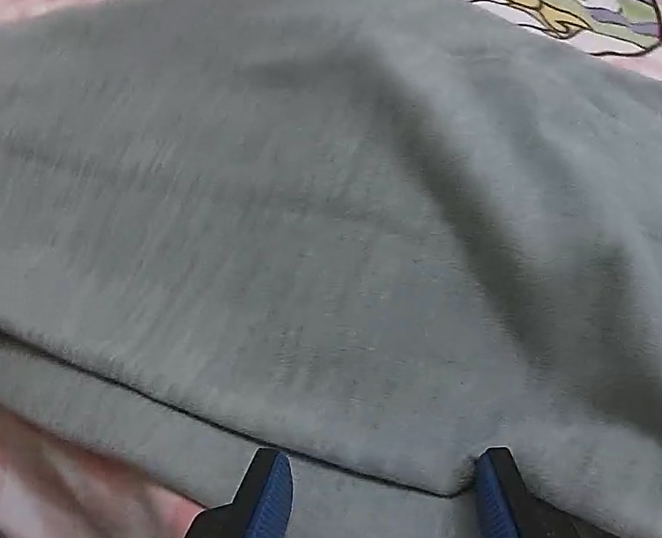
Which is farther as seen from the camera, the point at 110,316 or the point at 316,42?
the point at 316,42

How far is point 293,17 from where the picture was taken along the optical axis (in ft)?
0.631

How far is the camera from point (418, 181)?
0.155 m

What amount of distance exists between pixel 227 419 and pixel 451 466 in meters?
0.056

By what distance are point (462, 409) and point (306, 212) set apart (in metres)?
0.073

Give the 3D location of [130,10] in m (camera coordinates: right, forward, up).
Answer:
(-0.094, 0.218, 0.120)

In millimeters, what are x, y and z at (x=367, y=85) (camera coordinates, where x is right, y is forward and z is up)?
(11, 173, 61)

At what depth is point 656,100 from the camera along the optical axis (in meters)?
0.159

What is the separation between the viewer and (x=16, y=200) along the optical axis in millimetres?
184

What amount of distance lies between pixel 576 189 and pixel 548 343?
4.8 centimetres

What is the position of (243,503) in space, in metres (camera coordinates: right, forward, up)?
(-0.017, 0.094, -0.043)

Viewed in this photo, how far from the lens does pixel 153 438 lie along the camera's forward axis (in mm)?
128

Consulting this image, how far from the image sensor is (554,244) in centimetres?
13.6

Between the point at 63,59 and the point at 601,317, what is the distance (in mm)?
236

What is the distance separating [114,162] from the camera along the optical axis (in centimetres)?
18.4

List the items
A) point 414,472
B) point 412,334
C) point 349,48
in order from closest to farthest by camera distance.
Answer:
point 414,472, point 412,334, point 349,48

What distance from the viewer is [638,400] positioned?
0.113m

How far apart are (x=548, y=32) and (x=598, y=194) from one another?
12.9cm

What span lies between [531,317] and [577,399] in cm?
2.4

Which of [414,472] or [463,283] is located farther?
[463,283]

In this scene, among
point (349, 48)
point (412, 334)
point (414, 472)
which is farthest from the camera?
point (349, 48)

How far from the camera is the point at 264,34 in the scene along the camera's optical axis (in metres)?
0.192

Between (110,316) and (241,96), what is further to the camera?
(241,96)
